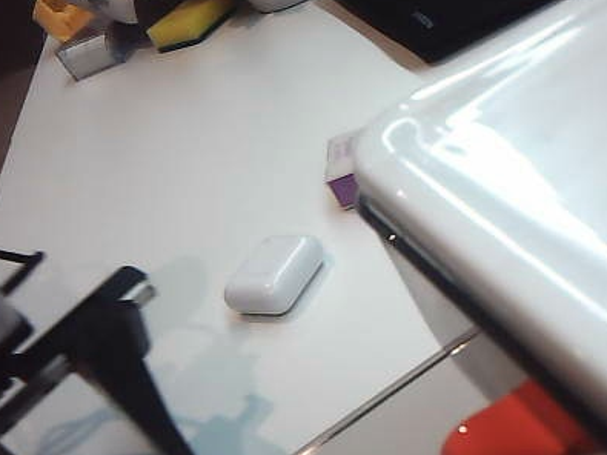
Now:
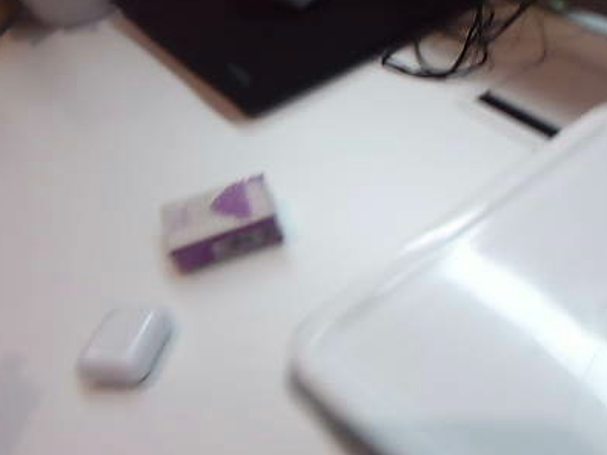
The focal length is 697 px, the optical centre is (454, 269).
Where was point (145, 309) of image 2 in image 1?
[297, 238]
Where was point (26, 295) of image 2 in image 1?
[200, 234]
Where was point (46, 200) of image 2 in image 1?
[233, 151]
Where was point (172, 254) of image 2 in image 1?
[332, 185]
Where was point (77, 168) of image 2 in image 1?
[265, 122]
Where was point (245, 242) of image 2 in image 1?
hidden
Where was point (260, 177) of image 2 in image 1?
hidden
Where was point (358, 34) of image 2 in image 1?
out of view
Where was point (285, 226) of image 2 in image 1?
hidden
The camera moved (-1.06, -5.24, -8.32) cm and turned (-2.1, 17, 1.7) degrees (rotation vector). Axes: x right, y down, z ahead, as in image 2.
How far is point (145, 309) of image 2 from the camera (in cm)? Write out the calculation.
Same point in image 1: (297, 238)
Lens distortion: small
With the camera's turn undone = (297, 238) rotated by (2.1, -17, -1.7) degrees = (54, 215)
Disparity in y = 215 - 309 = -94 px
Pixels from centre = 215 - 269 = -54 px
Depth = (focal length · move down - pixels from centre · move ahead) / disparity = (697 · (-5.24) - (-54) · (-8.32)) / (-94) = (-3652.28 - 449.28) / (-94) = -4101.56 / (-94) = 43.6 cm
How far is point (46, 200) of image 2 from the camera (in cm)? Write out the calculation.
Same point in image 1: (233, 151)
Lens distortion: small
With the camera's turn undone = (233, 151) rotated by (2.1, -17, -1.7) degrees = (-34, 114)
Disparity in y = 114 - 200 = -86 px
Pixels from centre = 114 - 269 = -155 px
Depth = (focal length · move down - pixels from centre · move ahead) / disparity = (697 · (-5.24) - (-155) · (-8.32)) / (-86) = (-3652.28 - 1289.6) / (-86) = -4941.88 / (-86) = 57.5 cm
